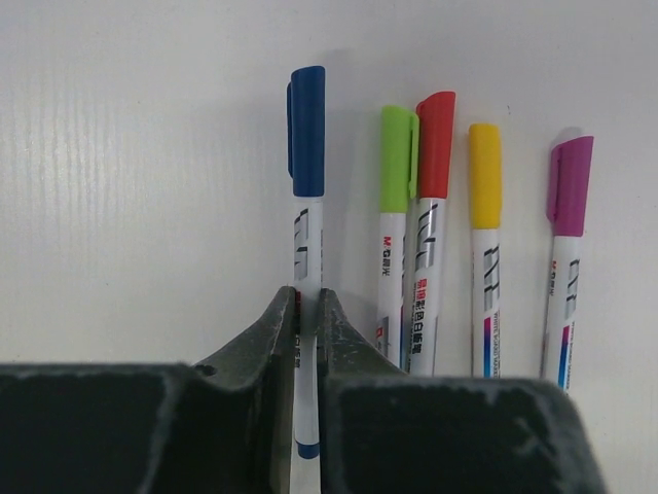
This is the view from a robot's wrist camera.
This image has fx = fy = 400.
> To crop this photo so the blue pen at (304, 87) is cut out but the yellow-capped pen at (485, 174) stays in, which side should be trimmed: left or right?
left
> Taking max over x of the image's centre point and the yellow-capped pen at (485, 174), which would be picked, the centre or the object?
the object
